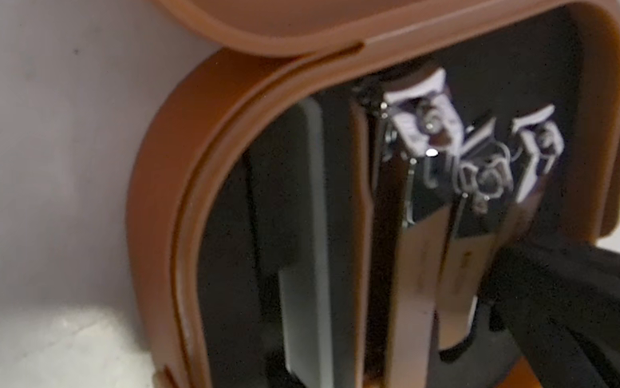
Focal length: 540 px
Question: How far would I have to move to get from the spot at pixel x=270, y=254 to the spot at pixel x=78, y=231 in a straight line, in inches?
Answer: Approximately 1.3 inches

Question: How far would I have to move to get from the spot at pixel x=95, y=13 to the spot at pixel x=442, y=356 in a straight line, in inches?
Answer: Approximately 4.4 inches

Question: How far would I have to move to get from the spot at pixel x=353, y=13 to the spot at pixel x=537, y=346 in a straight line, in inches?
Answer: Approximately 3.5 inches

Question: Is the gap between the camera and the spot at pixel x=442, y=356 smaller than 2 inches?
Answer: Nope

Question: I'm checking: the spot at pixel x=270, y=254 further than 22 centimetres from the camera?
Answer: Nope

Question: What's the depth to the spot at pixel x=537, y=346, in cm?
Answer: Approximately 14.2 centimetres

